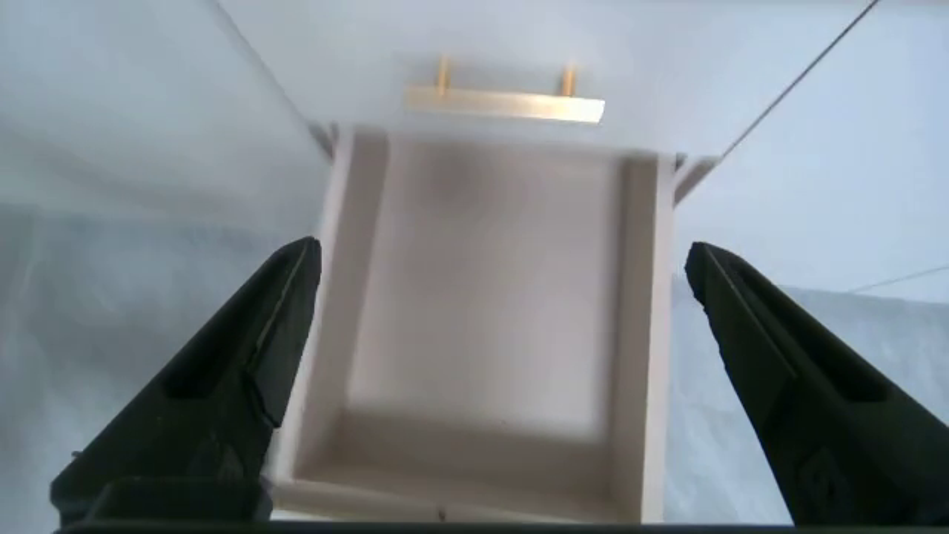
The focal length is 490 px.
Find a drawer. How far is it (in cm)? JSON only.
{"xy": [687, 64], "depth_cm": 28.4}
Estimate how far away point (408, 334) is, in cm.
61.5
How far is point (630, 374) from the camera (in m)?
0.52
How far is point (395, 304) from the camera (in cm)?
61.7
